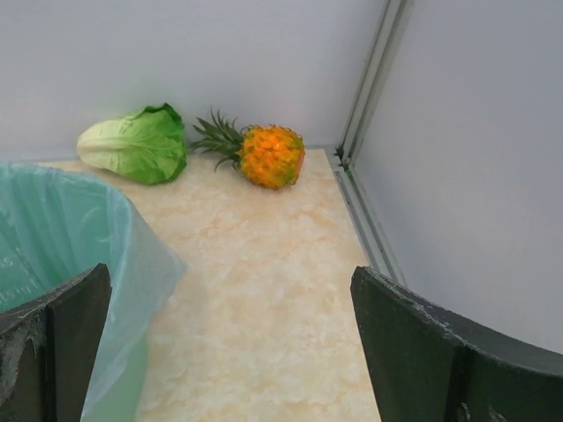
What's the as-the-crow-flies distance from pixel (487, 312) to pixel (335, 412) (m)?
0.221 m
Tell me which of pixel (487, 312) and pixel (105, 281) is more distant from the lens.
Pixel (487, 312)
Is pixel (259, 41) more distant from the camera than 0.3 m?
Yes
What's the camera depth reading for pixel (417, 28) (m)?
0.622 m
